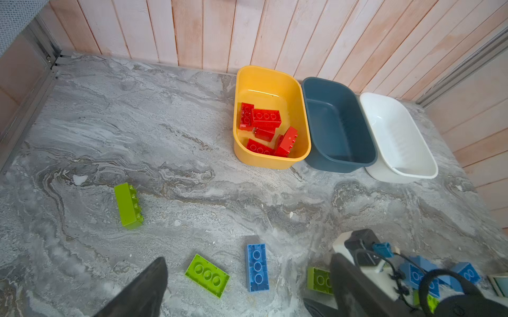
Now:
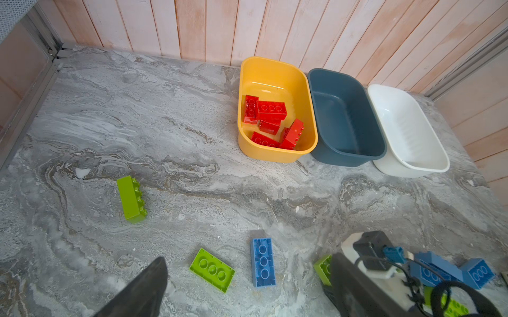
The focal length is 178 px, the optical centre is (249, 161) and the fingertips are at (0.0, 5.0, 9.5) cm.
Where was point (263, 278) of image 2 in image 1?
[257, 283]
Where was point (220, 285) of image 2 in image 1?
[215, 290]
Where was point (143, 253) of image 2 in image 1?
[139, 259]
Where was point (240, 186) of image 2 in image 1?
[235, 192]
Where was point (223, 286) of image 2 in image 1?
[218, 291]
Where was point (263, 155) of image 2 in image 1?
[258, 162]
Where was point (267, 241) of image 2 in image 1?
[261, 247]
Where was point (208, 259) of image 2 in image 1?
[203, 265]
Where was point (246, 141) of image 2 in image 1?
[241, 148]
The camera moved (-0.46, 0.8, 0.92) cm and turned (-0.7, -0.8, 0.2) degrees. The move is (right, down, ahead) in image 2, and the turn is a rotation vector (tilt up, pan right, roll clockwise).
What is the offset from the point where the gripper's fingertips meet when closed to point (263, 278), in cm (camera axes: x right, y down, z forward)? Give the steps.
In image 1: (257, 283)
Lens distortion: small
Corrected for the turn = (257, 283) rotated by (0.7, 0.8, -0.2) degrees = (260, 280)
Parallax in x = 260 - 263 = -3 px, too small to triangulate
Depth ≈ 26.7 cm
Right of the camera ≈ 2.1 cm
Down from the camera ≈ 16.4 cm
From the fingertips = (right, down, depth) - fingertips = (2.1, 16.4, 26.7) - (0.0, 5.0, 9.5) = (2.1, 11.4, 17.2) cm
Is that point where the fingertips would close? no
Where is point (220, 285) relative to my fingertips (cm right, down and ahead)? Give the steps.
In image 1: (215, 290)
Lens distortion: small
Corrected for the turn = (215, 290) rotated by (0.7, 0.8, -0.2) degrees = (218, 287)
Parallax in x = 218 - 220 = -2 px, too small to triangulate
Depth ≈ 26.4 cm
Right of the camera ≈ -4.3 cm
Down from the camera ≈ 17.2 cm
From the fingertips = (right, down, depth) - fingertips = (-4.3, 17.2, 26.4) - (0.0, 5.0, 9.5) = (-4.3, 12.2, 16.9) cm
Is that point where the fingertips would close? no
